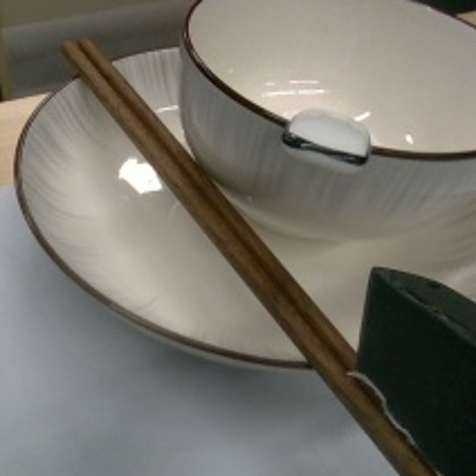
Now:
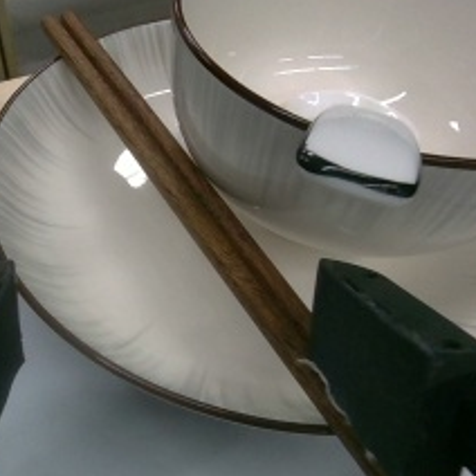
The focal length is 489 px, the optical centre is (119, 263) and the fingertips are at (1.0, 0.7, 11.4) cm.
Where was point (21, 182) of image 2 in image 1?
[47, 179]
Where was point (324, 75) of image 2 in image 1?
[303, 97]
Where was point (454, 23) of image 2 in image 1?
[407, 56]
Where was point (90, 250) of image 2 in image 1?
[105, 236]
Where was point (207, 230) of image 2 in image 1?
[208, 214]
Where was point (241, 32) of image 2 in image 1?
[236, 56]
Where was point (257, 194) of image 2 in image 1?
[249, 185]
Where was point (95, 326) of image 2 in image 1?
[116, 294]
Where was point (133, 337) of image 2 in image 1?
[146, 304]
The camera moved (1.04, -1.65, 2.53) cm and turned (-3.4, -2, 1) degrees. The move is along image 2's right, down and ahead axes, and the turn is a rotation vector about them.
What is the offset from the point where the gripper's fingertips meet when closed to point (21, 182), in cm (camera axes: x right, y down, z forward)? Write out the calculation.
Match in image 1: (47, 179)
Lens distortion: small
With the camera's turn undone = (47, 179) rotated by (3.4, 2, -1) degrees = (62, 150)
Disparity in x = 62 - 21 = 41 px
Pixels from centre = 62 - 119 = -57 px
Depth = (focal length * move right - pixels from centre * move ahead) / disparity = (489 * 1.04 - (-57) * 2.53) / 41 = (508.56 - (-144.21)) / 41 = 652.77 / 41 = 15.9 cm
Right of the camera = (x - centre x) * depth / focal length = (21 - 119) * 15.9 / 489 = -3.2 cm
Down from the camera = (y - centre y) * depth / focal length = (182 - 263) * 15.9 / 489 = -2.6 cm
Offset = (right, down, depth) - fingertips = (-3.2, -2.6, 15.9) - (1.0, 0.7, 11.4) = (-4.2, -3.3, 4.5) cm
Between the fingers? no
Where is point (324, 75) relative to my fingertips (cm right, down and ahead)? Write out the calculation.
Match in image 1: (303, 97)
Lens distortion: small
With the camera's turn undone = (303, 97) rotated by (3.4, 2, -1) degrees = (324, 58)
Disparity in y = 58 - 75 = -17 px
Pixels from centre = 58 - 263 = -205 px
Depth = (focal length * move down - pixels from centre * move ahead) / disparity = (489 * (-1.65) - (-205) * 2.53) / (-17) = (-806.85 - (-518.65)) / (-17) = -288.2 / (-17) = 17.0 cm
Right of the camera = (x - centre x) * depth / focal length = (324 - 119) * 17.0 / 489 = 7.1 cm
Down from the camera = (y - centre y) * depth / focal length = (75 - 263) * 17.0 / 489 = -6.5 cm
Offset = (right, down, depth) - fingertips = (7.1, -6.5, 17.0) - (1.0, 0.7, 11.4) = (6.1, -7.2, 5.6) cm
Between the fingers? no
